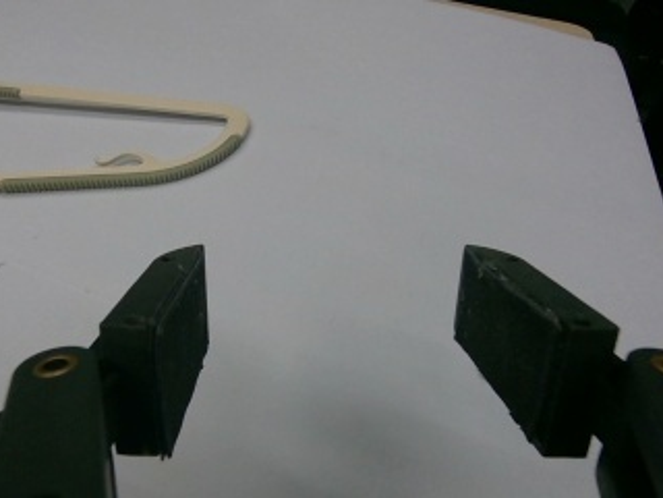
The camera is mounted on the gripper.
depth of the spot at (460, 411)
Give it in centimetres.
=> roughly 15.9 centimetres
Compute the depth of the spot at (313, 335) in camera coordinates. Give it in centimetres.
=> roughly 17.2 centimetres
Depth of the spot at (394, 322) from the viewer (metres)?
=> roughly 0.180 metres
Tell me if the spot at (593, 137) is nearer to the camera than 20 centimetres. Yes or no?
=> no
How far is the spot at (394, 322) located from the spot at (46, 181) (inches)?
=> roughly 6.9 inches
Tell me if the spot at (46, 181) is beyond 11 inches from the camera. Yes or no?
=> no
